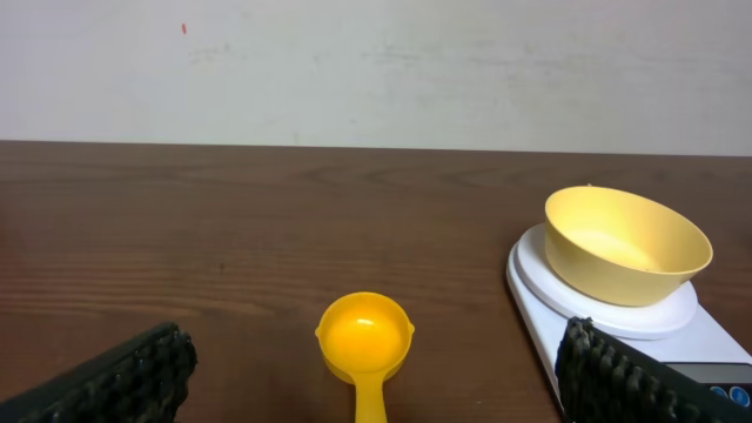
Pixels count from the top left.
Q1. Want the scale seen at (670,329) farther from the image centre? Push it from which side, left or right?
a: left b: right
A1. a: left

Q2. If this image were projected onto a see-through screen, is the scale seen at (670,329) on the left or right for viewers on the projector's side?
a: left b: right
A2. b: right

